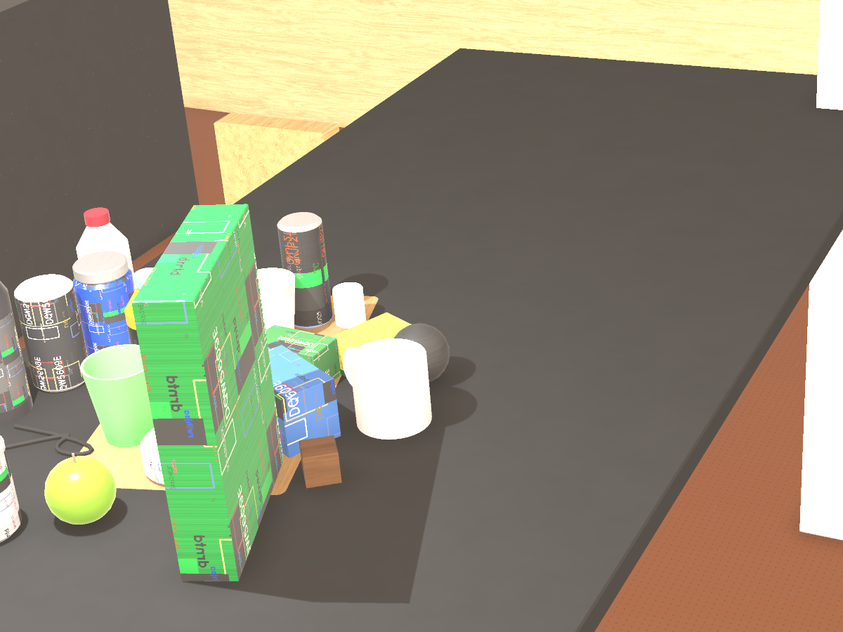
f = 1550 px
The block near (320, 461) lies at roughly 5.0 feet from the camera.
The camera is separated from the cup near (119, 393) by 5.3 feet.
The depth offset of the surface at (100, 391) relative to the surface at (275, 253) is -1.5 feet.
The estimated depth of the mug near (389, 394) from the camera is 5.2 feet.
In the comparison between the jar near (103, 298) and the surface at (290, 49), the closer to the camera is the jar near (103, 298).
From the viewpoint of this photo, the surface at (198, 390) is 4.4 feet away.
